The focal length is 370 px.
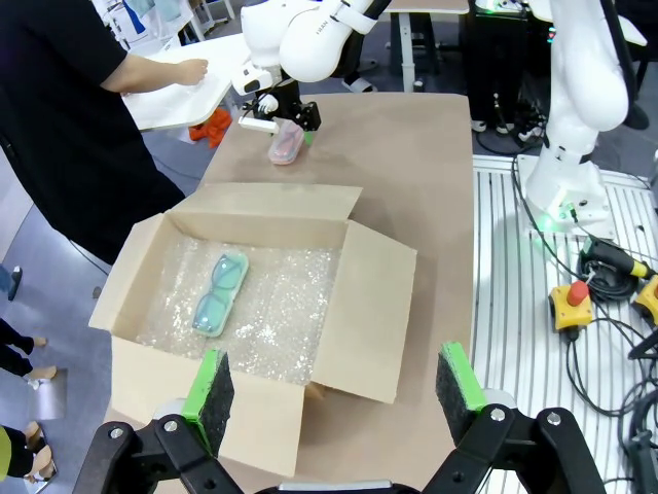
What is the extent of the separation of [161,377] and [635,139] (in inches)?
106.88

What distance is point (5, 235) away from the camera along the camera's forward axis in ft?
7.579

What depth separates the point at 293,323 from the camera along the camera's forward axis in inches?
23.10

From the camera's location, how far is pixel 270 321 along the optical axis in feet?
1.958

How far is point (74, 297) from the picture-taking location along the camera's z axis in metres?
1.891

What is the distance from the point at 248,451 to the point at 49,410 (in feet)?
6.169

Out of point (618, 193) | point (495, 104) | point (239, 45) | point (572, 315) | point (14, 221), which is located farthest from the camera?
point (14, 221)

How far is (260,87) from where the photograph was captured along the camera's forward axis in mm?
638

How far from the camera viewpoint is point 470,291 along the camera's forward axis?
0.567 meters

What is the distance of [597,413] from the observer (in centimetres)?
51.9

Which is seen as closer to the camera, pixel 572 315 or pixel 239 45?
pixel 572 315

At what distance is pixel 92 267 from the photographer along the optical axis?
78.12 inches

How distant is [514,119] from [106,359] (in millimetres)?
2587

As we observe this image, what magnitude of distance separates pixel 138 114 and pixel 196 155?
1.292 meters

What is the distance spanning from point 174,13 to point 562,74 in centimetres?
215.0

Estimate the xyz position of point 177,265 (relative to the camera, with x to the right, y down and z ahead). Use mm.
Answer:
(-290, 24, 676)

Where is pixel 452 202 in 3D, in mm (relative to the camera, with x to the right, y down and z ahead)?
(232, -94, 665)

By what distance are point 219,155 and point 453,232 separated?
22.68 inches

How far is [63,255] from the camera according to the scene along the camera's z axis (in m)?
2.105

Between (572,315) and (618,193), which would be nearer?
(572,315)

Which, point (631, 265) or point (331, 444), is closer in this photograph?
point (331, 444)

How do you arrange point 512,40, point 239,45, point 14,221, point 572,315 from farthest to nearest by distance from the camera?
point 14,221, point 512,40, point 239,45, point 572,315

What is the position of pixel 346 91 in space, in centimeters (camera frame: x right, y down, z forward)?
(12.7, -111.3, 241.1)
